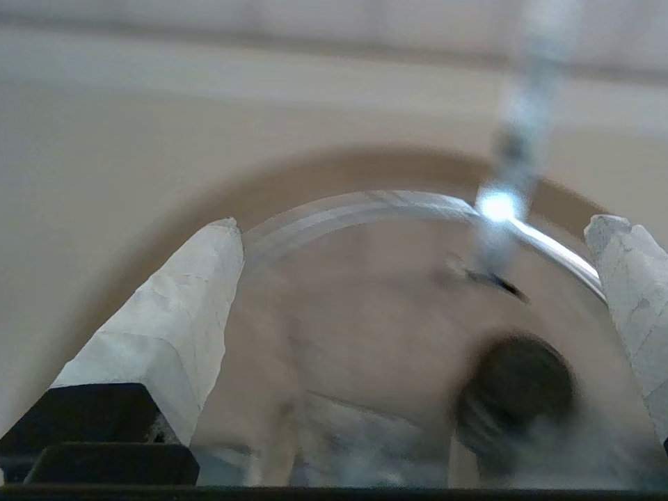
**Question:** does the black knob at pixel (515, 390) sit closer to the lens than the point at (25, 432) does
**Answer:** no

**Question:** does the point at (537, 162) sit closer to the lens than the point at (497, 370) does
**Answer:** no

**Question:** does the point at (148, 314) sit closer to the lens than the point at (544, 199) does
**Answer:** yes

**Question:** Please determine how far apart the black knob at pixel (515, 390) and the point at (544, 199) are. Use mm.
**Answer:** 125 mm

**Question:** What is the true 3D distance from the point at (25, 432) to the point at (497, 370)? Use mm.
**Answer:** 148 mm

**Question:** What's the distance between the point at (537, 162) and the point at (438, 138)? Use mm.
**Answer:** 63 mm

